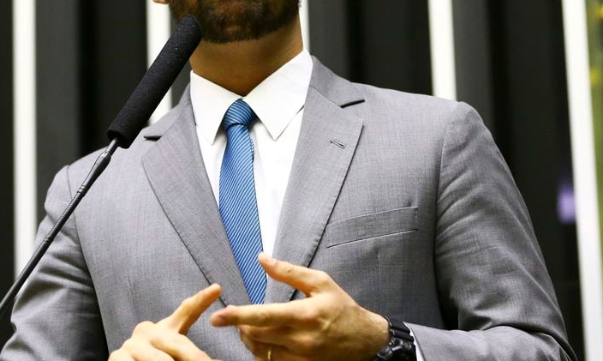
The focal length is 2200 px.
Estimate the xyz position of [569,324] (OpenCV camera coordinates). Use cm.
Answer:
(66, 36, 542)

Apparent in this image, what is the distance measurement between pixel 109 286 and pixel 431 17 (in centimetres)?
258

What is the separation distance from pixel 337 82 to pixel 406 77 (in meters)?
2.05

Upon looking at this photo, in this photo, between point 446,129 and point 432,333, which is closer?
point 432,333

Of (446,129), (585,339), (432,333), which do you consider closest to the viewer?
(432,333)

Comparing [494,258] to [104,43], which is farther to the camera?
[104,43]

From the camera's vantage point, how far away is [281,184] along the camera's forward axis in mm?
3355

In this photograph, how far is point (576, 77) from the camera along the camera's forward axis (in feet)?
18.3

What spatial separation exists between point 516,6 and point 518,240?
8.24ft

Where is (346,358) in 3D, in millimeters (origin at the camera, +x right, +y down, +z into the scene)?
(53, 210, 2596)

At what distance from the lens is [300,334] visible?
2.50 meters

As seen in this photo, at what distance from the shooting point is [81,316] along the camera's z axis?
342 cm

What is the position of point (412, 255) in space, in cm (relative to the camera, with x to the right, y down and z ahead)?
(16, 11, 317)

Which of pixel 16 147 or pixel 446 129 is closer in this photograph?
pixel 446 129

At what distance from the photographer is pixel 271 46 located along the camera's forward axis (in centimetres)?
370

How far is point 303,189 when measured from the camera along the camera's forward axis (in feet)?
10.6

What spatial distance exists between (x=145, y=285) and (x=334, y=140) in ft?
1.26

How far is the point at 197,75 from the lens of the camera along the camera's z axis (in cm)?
379

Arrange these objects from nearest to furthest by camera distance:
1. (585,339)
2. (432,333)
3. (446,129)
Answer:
(432,333)
(446,129)
(585,339)

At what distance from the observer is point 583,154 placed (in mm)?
5516

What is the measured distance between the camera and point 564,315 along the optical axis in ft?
17.8

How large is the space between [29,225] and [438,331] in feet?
9.74

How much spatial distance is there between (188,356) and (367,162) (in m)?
0.90
